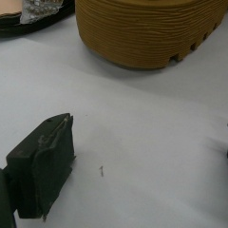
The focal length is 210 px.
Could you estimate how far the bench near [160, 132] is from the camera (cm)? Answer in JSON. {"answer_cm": 11.1}
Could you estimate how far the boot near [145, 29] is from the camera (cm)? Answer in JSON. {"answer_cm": 11.0}
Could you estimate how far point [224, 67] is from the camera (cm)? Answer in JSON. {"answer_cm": 13.6}
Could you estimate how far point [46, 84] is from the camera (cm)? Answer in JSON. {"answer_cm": 13.8}
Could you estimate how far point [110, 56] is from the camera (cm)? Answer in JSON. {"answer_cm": 13.2}
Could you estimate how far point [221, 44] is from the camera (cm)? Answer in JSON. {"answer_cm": 15.0}
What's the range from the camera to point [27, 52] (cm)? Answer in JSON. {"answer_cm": 15.9}
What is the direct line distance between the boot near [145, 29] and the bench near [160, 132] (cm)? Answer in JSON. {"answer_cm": 5.7}
